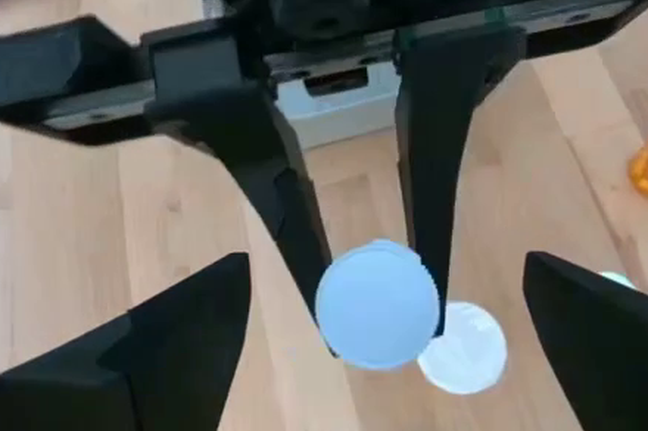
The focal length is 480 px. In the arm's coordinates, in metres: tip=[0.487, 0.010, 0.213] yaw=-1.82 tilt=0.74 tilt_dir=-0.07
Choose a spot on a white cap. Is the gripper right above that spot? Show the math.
White cap: at (464, 350)
Where the gripper would land: (390, 275)
Offset right in the picture ≈ 0.025 m
Offset up in the picture ≈ -0.008 m
Picture right, in the arm's axes = (cos(yaw), sin(yaw)) = (cos(-1.82), sin(-1.82)) = (-0.247, -0.969)
Picture up, in the arm's axes = (-sin(yaw), cos(yaw)) = (0.969, -0.247)
Move = offset right * picture right + offset up * picture up = 0.025 * (-0.247, -0.969) + (-0.008) * (0.969, -0.247) = (-0.014, -0.022) m
Target = tip + move = (0.487, 0.010) + (-0.014, -0.022) = (0.473, -0.012) m
Distance to move = sqrt((-0.014)^2 + (-0.022)^2) = 0.026 m
Lined up (within 0.02 m)? 0.026 >= 0.02, so no
